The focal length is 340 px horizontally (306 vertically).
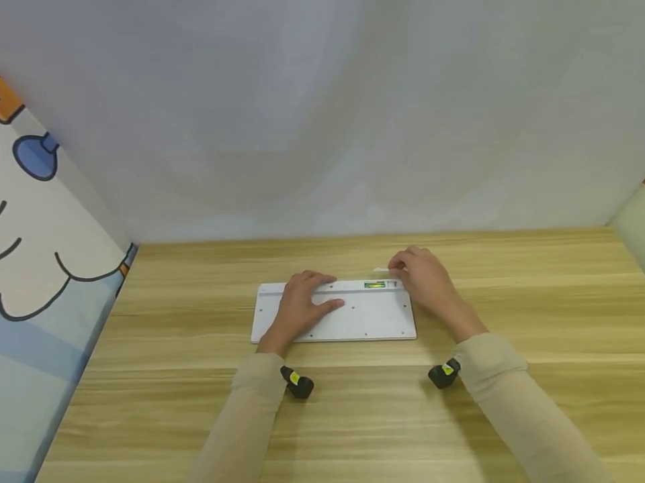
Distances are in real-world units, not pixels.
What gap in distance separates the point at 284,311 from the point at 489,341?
305 millimetres

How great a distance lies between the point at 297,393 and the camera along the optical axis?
1.672 ft

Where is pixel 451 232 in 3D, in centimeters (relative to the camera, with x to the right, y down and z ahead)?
(26.0, -2.0, 68.4)

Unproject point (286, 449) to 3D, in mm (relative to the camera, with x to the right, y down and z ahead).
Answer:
(-52, 330, 488)

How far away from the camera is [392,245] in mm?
688

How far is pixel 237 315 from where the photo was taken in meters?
0.637

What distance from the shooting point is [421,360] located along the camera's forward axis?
54.8 centimetres

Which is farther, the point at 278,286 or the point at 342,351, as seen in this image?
the point at 278,286

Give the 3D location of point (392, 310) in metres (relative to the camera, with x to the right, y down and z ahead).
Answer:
(0.124, 0.136, 0.604)

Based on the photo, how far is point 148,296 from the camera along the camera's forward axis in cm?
65.8

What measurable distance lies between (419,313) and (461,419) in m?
0.184

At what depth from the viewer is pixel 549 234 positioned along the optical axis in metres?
0.670

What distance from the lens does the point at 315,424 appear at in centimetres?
50.2

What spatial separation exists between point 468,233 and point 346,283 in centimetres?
27.1

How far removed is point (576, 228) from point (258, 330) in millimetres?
647

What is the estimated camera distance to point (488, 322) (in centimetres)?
58.7

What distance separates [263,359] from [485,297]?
15.98 inches

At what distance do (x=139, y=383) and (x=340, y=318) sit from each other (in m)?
0.357

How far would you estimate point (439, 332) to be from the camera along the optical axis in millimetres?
578
